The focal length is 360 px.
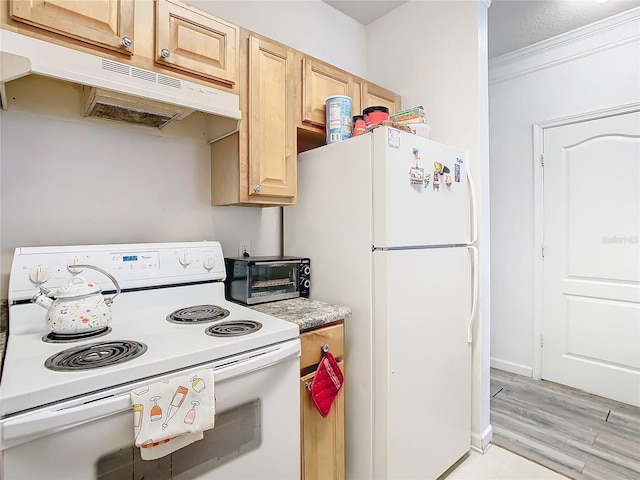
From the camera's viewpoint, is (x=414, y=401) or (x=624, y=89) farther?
(x=624, y=89)

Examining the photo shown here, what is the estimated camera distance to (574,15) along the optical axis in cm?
249

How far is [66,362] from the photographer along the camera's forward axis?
0.91 metres

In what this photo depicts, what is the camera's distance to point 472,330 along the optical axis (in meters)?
2.02

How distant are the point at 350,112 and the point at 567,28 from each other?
81.2 inches

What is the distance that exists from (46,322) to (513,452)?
234cm

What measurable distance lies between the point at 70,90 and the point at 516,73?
3.23 m

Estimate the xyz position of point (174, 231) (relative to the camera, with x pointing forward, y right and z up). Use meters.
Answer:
(1.73, -0.70, 0.04)

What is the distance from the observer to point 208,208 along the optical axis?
72.6 inches

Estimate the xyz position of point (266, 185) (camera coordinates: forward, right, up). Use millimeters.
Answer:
(1668, -249, 254)

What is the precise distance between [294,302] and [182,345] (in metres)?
0.75

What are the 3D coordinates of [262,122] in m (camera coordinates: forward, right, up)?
(1.64, -0.26, 0.54)

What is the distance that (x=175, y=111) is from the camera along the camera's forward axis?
1.44 meters

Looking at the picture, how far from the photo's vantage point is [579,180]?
2756 mm

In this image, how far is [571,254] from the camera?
2.81 metres

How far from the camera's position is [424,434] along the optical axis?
1.67 meters

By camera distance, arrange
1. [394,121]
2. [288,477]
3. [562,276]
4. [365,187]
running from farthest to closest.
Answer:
[562,276] > [394,121] > [365,187] > [288,477]

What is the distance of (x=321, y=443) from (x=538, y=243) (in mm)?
2500

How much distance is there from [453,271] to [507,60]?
230cm

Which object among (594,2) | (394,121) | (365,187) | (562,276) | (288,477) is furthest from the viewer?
(562,276)

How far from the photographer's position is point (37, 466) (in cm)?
77

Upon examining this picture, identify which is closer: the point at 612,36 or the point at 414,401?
the point at 414,401

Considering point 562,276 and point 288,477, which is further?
point 562,276
